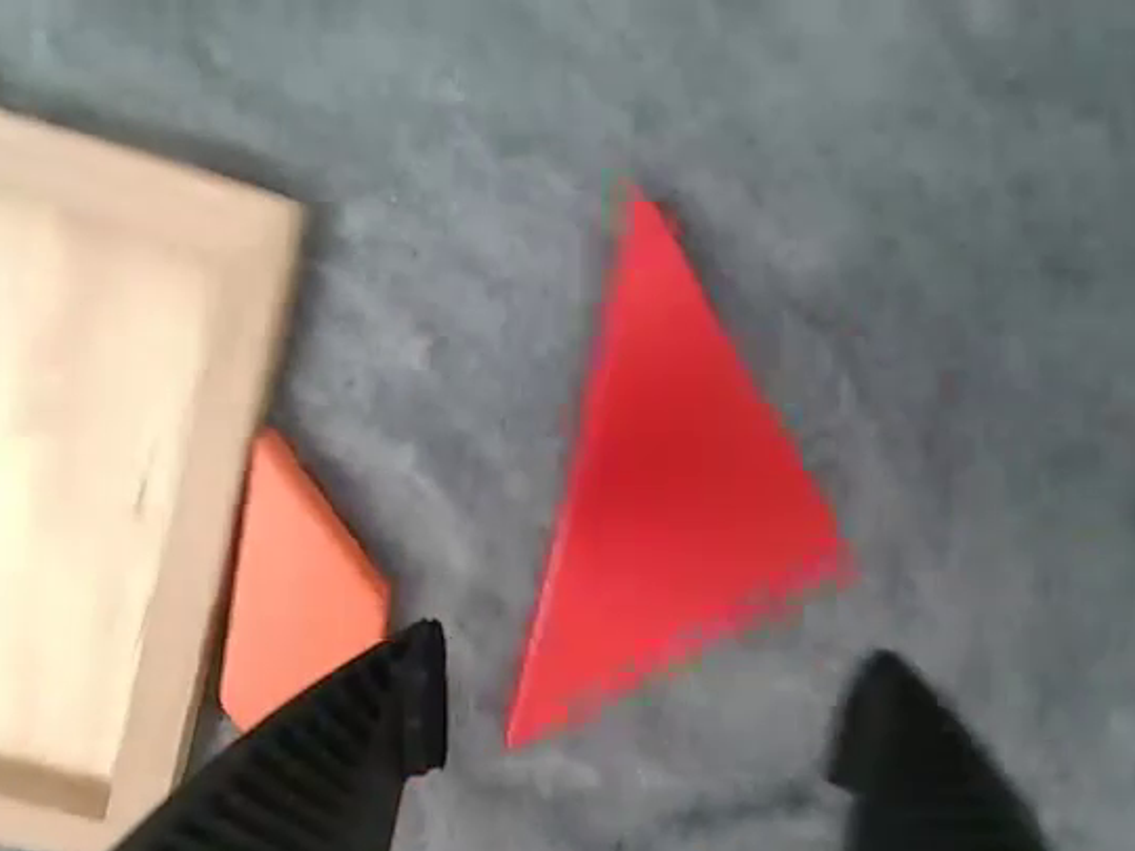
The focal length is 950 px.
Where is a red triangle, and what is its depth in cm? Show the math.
Position in the image: (694, 524)
Opposite edges: (571, 469), (838, 530)
Size in pixels = √((838 - 571)² + (530 - 469)²) = 274 px
True size ≈ 4.7 cm
Distance from the camera = focal length · true size / size in pixels = 950 · 4.7 / 274 = 16.3 cm
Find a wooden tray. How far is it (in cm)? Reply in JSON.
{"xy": [59, 303], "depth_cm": 15.4}
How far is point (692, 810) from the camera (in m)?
0.19
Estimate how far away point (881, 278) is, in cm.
15.9
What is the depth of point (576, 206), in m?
0.15
